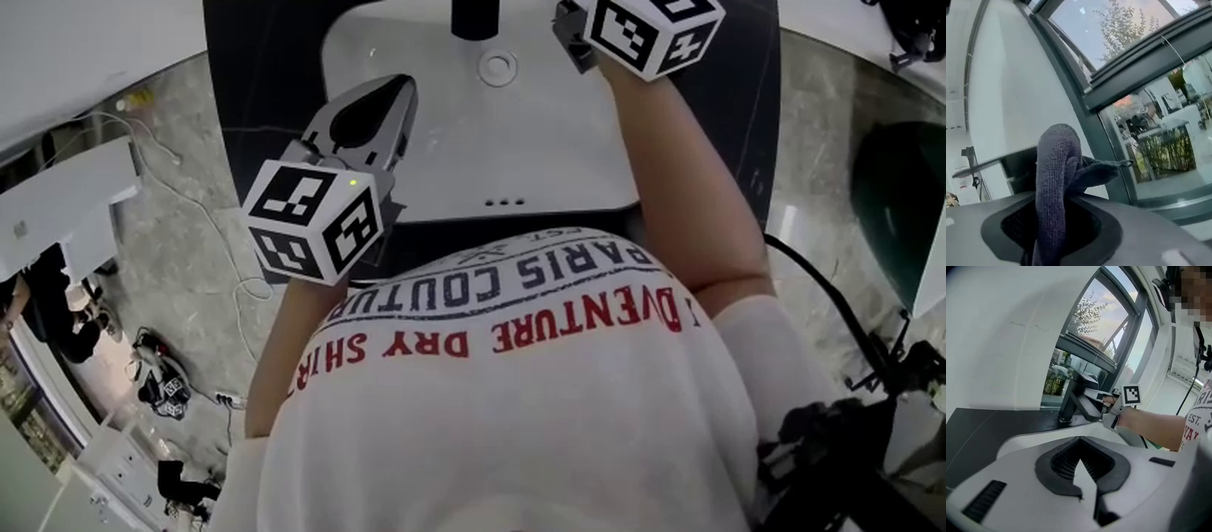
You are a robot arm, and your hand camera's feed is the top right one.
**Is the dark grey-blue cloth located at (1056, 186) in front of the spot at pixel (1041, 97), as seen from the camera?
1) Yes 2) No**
1

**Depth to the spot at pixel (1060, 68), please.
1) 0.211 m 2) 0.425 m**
2

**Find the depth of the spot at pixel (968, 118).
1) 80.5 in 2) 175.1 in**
1

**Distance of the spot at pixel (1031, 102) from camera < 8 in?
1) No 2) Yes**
1

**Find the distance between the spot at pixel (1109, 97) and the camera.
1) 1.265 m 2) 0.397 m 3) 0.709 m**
2

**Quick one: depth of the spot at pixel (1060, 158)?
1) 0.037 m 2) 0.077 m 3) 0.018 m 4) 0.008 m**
2

